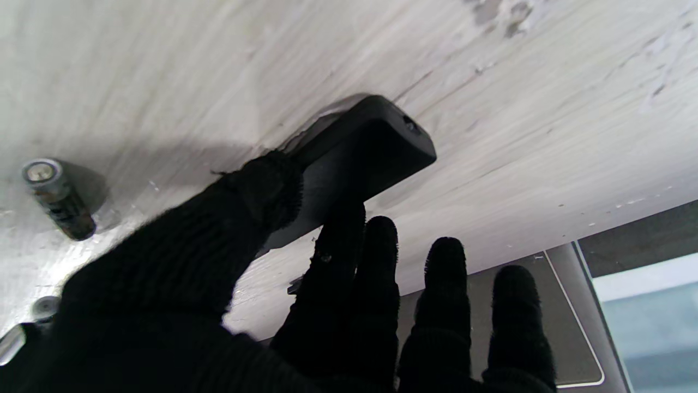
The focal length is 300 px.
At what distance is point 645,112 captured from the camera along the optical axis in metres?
0.13

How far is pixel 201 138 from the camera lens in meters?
0.09

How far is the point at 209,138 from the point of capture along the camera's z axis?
3.66 inches

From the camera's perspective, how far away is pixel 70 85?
6.9 cm

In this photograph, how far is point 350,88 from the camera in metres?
0.09

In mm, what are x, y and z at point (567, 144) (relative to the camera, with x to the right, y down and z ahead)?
(106, -27, 141)

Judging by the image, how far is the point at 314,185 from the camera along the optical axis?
0.373 ft

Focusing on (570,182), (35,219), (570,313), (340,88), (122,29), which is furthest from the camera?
(570,313)

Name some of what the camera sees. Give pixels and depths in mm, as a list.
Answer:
- remote (376,147): 99 mm

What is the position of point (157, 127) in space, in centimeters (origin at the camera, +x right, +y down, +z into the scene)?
(-5.4, -2.1, 8.5)

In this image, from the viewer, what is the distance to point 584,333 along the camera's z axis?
328 millimetres

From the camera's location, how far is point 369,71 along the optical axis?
0.271ft

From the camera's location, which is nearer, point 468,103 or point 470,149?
point 468,103

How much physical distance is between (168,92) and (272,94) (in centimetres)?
2.6

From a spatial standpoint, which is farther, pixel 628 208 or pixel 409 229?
pixel 628 208

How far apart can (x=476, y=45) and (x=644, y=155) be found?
0.16 metres

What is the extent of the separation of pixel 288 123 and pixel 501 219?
0.619ft

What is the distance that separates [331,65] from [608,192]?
0.781ft
